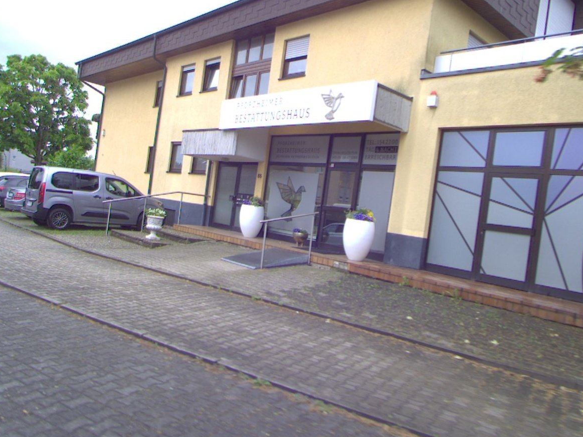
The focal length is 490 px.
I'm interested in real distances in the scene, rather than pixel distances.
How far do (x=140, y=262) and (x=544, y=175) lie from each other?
775cm

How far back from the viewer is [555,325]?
7042mm

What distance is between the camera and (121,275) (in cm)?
852

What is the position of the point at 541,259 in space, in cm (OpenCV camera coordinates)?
(437, 69, 869)

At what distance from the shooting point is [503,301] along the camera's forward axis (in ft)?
25.2

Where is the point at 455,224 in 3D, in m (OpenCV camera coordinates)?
(3.29, 0.11, 9.97)

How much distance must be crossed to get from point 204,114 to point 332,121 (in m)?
7.74

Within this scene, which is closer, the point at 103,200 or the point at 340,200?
the point at 103,200

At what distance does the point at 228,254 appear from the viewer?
11521mm

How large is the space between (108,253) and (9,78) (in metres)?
29.3

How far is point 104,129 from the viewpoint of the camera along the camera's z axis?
25520 mm

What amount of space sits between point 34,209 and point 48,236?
2253 mm

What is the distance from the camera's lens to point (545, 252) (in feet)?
28.4

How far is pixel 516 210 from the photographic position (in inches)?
358

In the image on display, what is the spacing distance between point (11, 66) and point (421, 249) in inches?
1369

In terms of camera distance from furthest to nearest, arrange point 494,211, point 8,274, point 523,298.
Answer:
point 494,211
point 523,298
point 8,274

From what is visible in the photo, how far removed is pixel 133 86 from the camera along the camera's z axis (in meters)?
23.3

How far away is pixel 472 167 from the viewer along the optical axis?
9779mm

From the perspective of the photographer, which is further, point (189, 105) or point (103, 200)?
point (189, 105)

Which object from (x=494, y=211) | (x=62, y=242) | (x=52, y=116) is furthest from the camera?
(x=52, y=116)

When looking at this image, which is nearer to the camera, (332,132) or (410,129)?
(410,129)

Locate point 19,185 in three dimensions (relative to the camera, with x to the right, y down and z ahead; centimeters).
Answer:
(-1120, -133, 2002)

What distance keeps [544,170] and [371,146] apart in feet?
13.0
